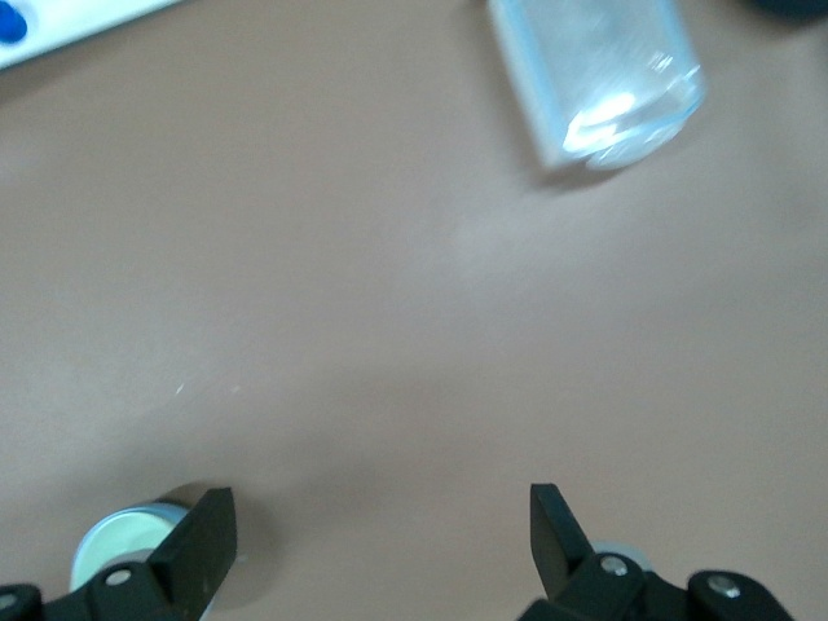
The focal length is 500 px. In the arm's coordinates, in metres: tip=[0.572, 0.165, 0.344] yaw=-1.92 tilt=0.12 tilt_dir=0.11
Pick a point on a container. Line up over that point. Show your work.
Container: pixel (597, 70)
Going straight down, the gripper lands at: (420, 368)
Offset right in the picture ≈ 0.160 m
Offset up in the picture ≈ 0.268 m
Picture right, in the arm's axes = (cos(yaw), sin(yaw)) = (cos(-1.92), sin(-1.92)) = (-0.342, -0.940)
Picture up, in the arm's axes = (-sin(yaw), cos(yaw)) = (0.940, -0.342)
Move = offset right × picture right + offset up × picture up = 0.160 × (-0.342, -0.940) + 0.268 × (0.940, -0.342) = (0.197, -0.242) m
Goal = tip + move = (0.572, 0.165) + (0.197, -0.242) = (0.769, -0.077) m
Distance to move = √(0.197² + (-0.242)²) = 0.312 m
Lined up already (within 0.02 m)? 0.312 ≥ 0.02, so no
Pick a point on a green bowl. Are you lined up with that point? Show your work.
Green bowl: pixel (119, 542)
Going straight down, the gripper lands at: (420, 368)
Offset right in the picture ≈ -0.286 m
Offset up in the picture ≈ -0.162 m
Picture right, in the arm's axes = (cos(yaw), sin(yaw)) = (cos(-1.92), sin(-1.92)) = (-0.342, -0.940)
Picture up, in the arm's axes = (-sin(yaw), cos(yaw)) = (0.940, -0.342)
Move = offset right × picture right + offset up × picture up = -0.286 × (-0.342, -0.940) + (-0.162) × (0.940, -0.342) = (-0.054, 0.324) m
Goal = tip + move = (0.572, 0.165) + (-0.054, 0.324) = (0.518, 0.489) m
Distance to move = √((-0.054)² + 0.324²) = 0.328 m
Lined up (within 0.02 m)? 0.328 ≥ 0.02, so no
